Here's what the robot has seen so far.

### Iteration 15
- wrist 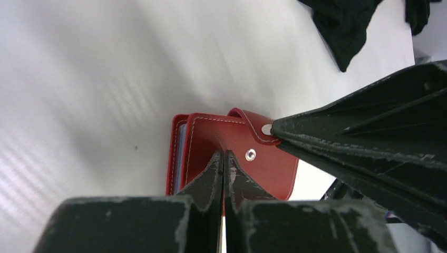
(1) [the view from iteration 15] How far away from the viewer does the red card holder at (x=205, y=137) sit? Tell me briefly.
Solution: About 14.1 centimetres.

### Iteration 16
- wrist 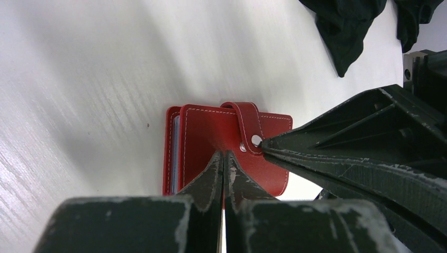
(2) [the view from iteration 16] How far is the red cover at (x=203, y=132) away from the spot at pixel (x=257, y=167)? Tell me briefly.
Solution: Straight line: 5.6 centimetres.

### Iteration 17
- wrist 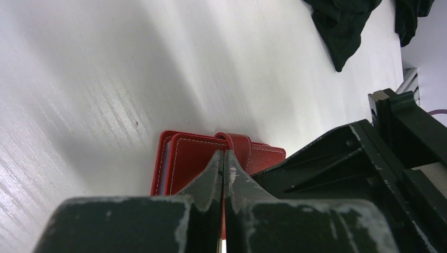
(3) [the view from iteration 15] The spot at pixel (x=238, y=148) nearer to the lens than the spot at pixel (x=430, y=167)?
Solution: No

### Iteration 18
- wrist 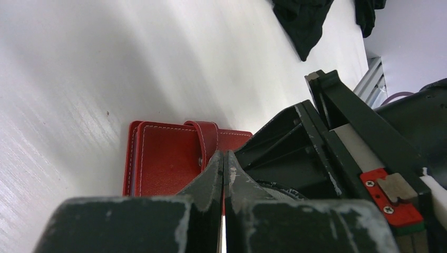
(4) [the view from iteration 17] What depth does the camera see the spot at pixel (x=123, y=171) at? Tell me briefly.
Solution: Roughly 13.5 centimetres from the viewpoint.
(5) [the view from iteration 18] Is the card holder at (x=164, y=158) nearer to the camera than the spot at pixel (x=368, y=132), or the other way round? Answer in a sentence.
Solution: That would be the spot at pixel (x=368, y=132).
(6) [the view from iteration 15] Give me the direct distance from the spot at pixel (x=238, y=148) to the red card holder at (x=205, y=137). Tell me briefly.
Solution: Around 2.7 centimetres, point to point.
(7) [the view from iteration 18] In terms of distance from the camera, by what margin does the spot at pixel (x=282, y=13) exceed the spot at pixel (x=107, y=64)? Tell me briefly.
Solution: Approximately 11.6 centimetres.
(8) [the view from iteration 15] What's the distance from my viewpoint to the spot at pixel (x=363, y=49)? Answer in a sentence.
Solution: I'd say 29.8 centimetres.
